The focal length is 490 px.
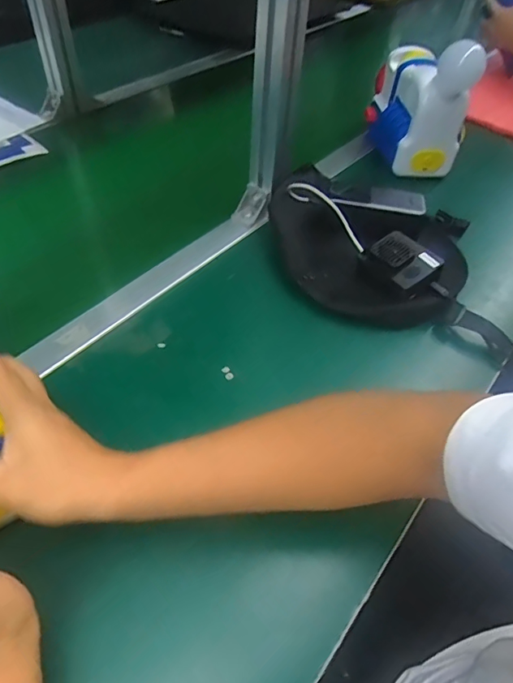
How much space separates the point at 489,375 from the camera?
51.8 centimetres

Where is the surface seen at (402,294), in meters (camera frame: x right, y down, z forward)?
(0.161, -0.052, 0.536)

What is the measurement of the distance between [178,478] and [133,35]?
156.8 cm

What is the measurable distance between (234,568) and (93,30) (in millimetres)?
1643

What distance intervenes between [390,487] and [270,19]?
0.479 meters

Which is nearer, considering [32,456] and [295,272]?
[32,456]

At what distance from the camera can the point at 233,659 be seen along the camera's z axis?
1.139ft

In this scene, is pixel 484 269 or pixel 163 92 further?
pixel 163 92

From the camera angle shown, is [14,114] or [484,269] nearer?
[484,269]

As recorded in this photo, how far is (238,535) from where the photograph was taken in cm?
38.9

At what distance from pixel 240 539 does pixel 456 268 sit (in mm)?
409

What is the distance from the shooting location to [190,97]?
148.6 centimetres

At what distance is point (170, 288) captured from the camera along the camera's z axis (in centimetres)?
55.6

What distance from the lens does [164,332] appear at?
20.49 inches

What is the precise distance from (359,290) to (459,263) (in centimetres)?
14.7

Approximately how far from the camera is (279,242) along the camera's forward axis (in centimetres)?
57.5

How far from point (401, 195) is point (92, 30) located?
4.372 feet

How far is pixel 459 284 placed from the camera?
0.590 metres

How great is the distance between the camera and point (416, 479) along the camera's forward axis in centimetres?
34.1

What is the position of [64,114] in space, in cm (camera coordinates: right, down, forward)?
(-32.8, -38.8, 83.0)

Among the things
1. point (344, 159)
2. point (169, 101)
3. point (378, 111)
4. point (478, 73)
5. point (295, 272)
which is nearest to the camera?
point (295, 272)

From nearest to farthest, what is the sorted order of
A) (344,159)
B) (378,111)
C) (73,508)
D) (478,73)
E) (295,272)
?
(73,508) → (295,272) → (478,73) → (378,111) → (344,159)

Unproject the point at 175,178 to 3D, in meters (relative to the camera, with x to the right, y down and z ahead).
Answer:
(-0.213, -0.431, 1.281)
